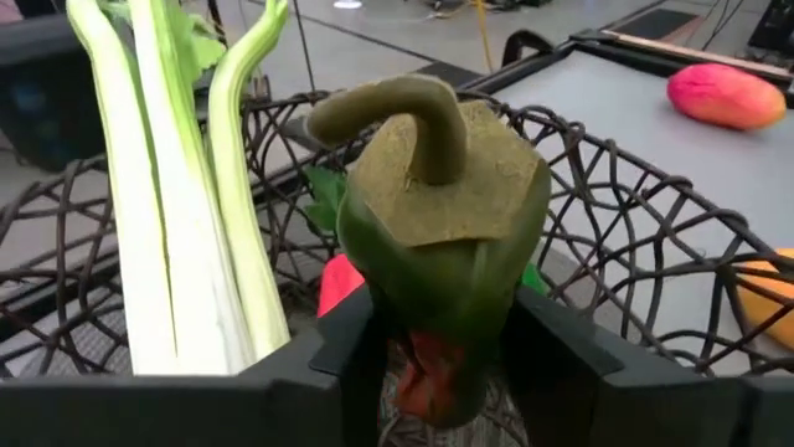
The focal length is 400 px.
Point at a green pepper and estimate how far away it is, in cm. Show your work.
Position in the image: (444, 203)
Edges: (359, 270), (545, 215)
Size in the image = √((545 − 359)² + (270 − 215)²) = 194 px
Physical size ≈ 3.6 cm
Depth = focal length × physical size ÷ size in the image = 400 × 3.6 ÷ 194 = 7.4 cm
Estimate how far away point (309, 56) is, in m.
3.033
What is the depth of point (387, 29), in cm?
357.3
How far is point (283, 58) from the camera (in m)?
3.005
